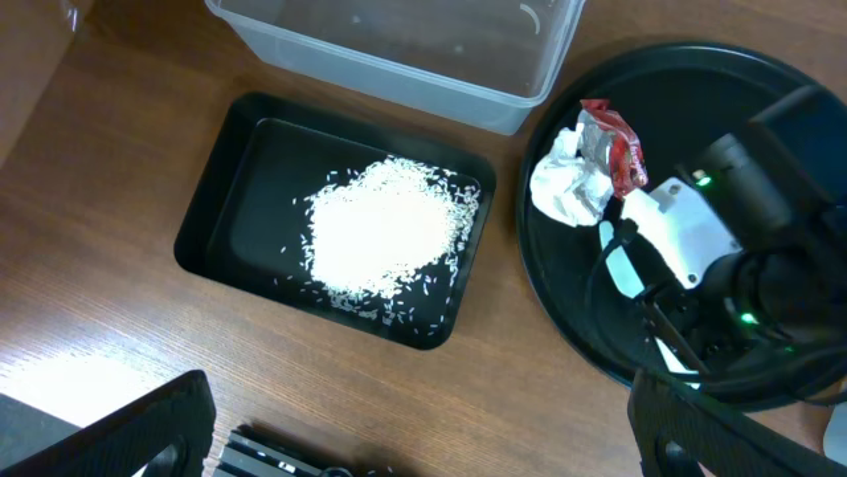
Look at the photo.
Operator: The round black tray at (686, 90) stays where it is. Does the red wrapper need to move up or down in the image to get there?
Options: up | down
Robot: up
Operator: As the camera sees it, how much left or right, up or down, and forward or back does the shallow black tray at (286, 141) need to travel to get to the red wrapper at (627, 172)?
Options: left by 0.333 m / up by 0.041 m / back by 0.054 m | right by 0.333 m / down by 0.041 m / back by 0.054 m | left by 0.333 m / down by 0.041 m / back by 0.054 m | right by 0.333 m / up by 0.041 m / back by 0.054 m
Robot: right by 0.333 m / down by 0.041 m / back by 0.054 m
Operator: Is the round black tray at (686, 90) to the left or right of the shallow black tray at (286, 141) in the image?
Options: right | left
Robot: right
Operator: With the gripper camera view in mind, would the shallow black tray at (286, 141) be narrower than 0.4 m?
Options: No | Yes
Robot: Yes
